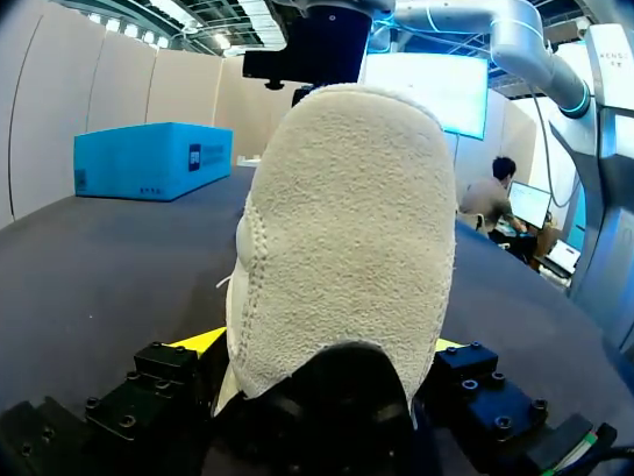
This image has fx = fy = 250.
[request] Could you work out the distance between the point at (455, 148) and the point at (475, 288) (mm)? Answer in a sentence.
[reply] Going straight from the point at (455, 148) to the point at (475, 288) covers 1811 mm.
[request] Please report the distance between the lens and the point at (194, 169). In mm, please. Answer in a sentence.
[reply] The image puts the point at (194, 169) at a depth of 457 mm.
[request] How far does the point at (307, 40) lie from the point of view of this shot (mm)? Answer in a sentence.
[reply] The point at (307, 40) is at a depth of 156 mm.
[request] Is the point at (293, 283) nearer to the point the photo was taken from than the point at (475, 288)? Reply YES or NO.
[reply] YES
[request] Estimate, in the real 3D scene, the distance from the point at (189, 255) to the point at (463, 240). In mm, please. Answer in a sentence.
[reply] distance from the point at (189, 255) to the point at (463, 240) is roughly 434 mm
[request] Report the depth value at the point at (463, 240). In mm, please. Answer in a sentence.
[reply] Measured from the camera, the point at (463, 240) is 397 mm away.
